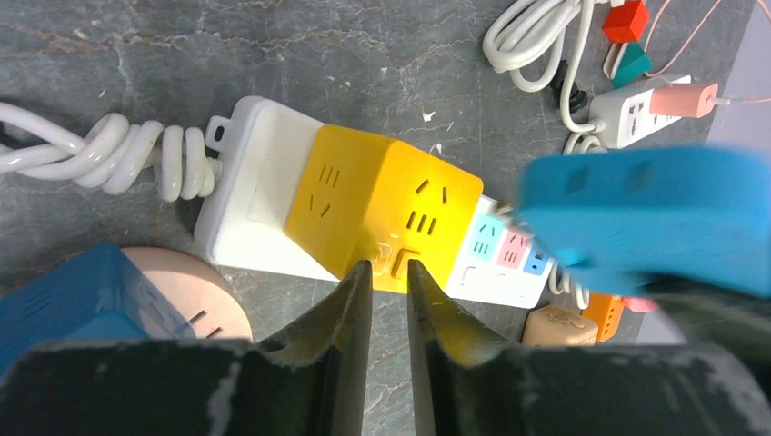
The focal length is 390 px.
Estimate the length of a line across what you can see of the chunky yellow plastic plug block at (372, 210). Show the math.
True size ≈ 7.9 cm
Opposite edges: (300, 184), (461, 243)
Size in the image = √((461 − 300)² + (243 − 184)²) = 171 px
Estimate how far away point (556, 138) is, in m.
0.364
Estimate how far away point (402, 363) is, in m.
0.323
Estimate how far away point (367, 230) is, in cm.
14.9
